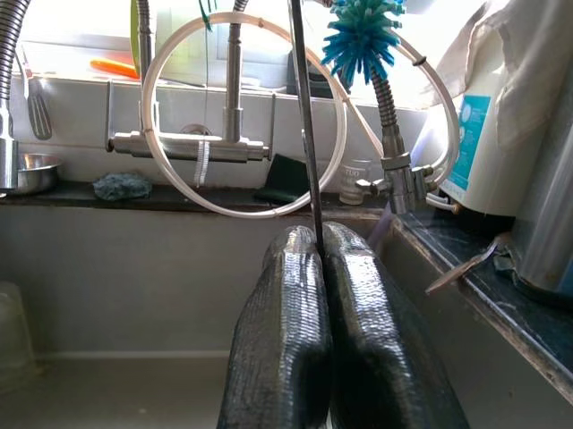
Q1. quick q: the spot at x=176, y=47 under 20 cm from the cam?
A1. no

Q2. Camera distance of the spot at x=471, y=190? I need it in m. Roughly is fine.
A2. Estimated at 0.39 m.

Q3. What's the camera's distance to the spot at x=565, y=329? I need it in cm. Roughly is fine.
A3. About 26 cm from the camera.

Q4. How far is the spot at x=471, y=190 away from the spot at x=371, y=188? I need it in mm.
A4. Approximately 149 mm.

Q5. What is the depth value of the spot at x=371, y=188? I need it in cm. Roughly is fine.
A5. Somewhere near 32 cm.

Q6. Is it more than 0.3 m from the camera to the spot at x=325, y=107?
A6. yes

